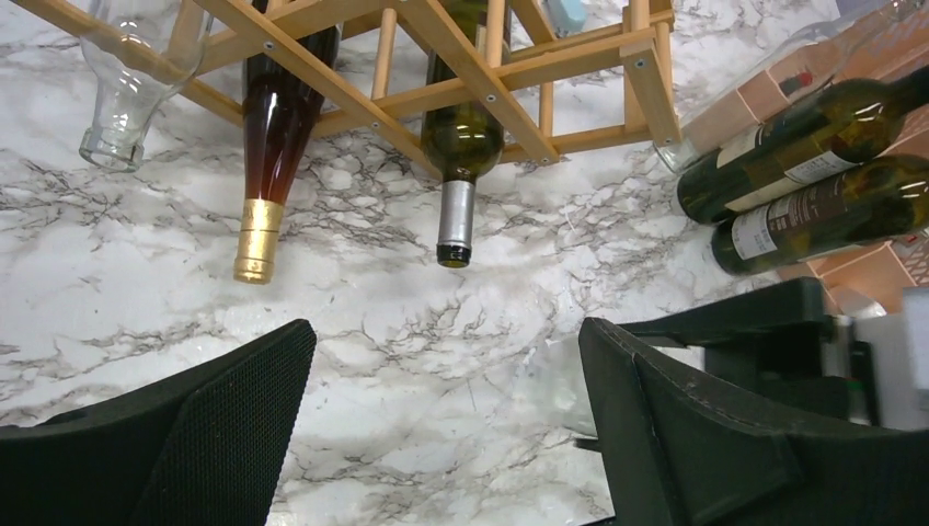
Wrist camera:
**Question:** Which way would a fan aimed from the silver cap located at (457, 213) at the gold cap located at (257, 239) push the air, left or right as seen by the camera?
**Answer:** left

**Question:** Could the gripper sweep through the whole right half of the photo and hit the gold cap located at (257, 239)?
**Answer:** no

